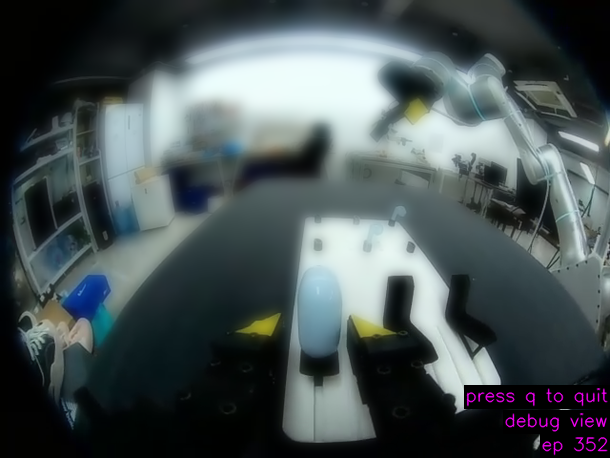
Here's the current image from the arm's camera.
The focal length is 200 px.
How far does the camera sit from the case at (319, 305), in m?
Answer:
0.09 m
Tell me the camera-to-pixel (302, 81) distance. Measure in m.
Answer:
2.31 m
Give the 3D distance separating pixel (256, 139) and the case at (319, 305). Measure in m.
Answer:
3.10 m
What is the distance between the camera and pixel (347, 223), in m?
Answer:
0.32 m
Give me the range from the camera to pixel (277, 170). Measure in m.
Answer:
2.17 m
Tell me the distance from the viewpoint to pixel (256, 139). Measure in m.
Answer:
2.63 m
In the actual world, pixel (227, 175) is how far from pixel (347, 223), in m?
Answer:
2.98 m
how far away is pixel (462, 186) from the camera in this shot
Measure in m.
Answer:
2.95 m
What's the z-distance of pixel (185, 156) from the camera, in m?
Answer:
2.32 m
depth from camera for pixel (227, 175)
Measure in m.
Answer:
2.74 m
